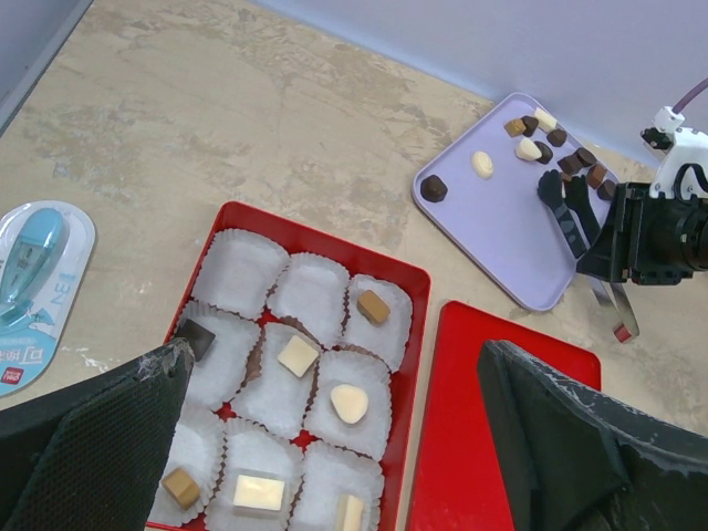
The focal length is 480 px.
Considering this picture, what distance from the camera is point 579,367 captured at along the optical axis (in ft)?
1.703

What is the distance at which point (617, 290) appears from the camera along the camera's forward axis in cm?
53.7

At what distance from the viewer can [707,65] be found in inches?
23.85

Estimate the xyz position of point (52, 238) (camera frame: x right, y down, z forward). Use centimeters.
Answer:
(-24.3, -2.2, 38.9)

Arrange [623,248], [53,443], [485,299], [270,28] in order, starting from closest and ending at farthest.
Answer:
1. [53,443]
2. [623,248]
3. [485,299]
4. [270,28]

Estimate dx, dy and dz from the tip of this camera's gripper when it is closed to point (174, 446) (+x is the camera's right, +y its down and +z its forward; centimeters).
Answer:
(-13.3, 11.1, 21.4)

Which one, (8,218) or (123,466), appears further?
(8,218)

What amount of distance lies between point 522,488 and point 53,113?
0.509 m

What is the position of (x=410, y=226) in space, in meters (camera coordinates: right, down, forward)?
(0.064, -0.044, 0.534)

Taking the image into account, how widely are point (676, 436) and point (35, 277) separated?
16.82 inches

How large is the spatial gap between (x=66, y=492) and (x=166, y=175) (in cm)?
41.8

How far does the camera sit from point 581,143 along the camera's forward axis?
2.343ft

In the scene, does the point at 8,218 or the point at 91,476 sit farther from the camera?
the point at 8,218

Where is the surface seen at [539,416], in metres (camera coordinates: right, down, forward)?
(0.042, 0.035, 0.107)

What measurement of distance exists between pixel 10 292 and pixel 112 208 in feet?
0.351

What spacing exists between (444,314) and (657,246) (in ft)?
0.690

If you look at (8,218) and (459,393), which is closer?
(8,218)

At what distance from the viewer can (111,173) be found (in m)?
0.447

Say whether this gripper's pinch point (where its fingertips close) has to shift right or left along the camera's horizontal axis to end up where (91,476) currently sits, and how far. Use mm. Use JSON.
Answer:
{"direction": "left", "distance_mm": 49}

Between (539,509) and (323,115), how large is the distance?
52.0cm

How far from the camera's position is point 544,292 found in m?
0.554

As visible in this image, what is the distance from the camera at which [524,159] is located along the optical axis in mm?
642

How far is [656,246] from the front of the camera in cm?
43.2

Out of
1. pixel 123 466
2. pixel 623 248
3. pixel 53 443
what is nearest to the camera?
pixel 53 443

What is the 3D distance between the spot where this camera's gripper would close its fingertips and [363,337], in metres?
0.299

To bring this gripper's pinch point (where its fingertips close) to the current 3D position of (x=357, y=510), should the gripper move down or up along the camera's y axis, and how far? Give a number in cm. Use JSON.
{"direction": "down", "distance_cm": 16.6}

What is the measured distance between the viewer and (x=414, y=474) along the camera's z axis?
16.29 inches
